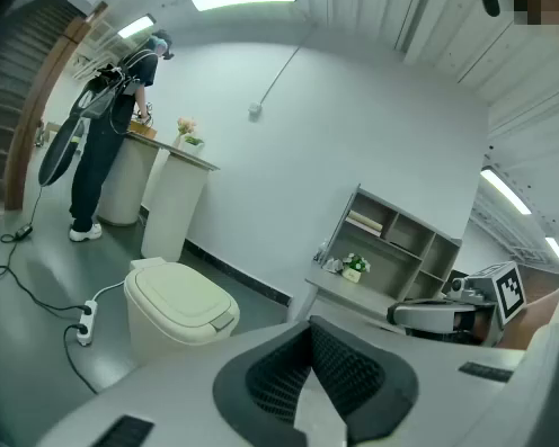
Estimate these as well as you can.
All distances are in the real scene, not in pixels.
* **distance from the point at <185, 195> to the point at <267, 230>:** 0.64 m
* **the point at <267, 230> range from camera:** 1.35 m
* **farther from camera (the point at <185, 195> vs the point at <272, 116>):** the point at <272, 116>
* **distance camera to the point at <169, 118>:** 1.66 m
* **more remote of the point at <299, 86> and the point at <185, 184>:** the point at <299, 86>
* **measured depth of the point at <347, 205>:** 1.10 m
